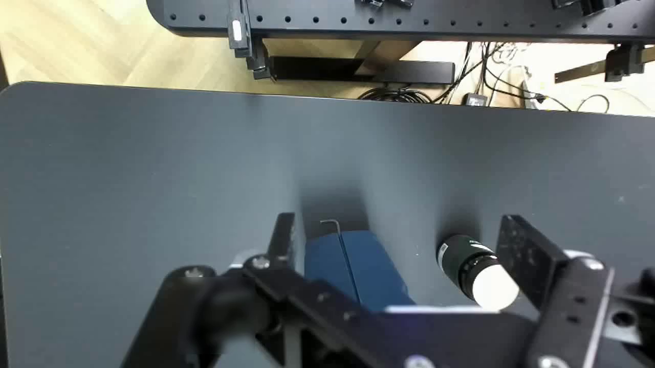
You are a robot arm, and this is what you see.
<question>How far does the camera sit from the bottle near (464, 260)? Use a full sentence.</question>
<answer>From the viewpoint of this photo, the bottle near (464, 260) is 0.467 meters away.</answer>
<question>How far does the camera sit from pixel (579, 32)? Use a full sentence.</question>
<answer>From the viewpoint of this photo, pixel (579, 32) is 0.495 meters away.</answer>
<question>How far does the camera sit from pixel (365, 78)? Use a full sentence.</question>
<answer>From the viewpoint of this photo, pixel (365, 78) is 1.262 meters away.</answer>
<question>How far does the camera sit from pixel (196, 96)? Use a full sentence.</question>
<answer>From the viewpoint of this photo, pixel (196, 96) is 0.494 meters away.</answer>
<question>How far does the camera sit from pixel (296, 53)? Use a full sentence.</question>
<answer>From the viewpoint of this photo, pixel (296, 53) is 1.233 meters away.</answer>
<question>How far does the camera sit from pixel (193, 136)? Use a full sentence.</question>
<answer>From the viewpoint of this photo, pixel (193, 136) is 0.502 meters away.</answer>
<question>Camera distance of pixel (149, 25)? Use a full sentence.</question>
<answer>The depth of pixel (149, 25) is 1.209 meters.</answer>
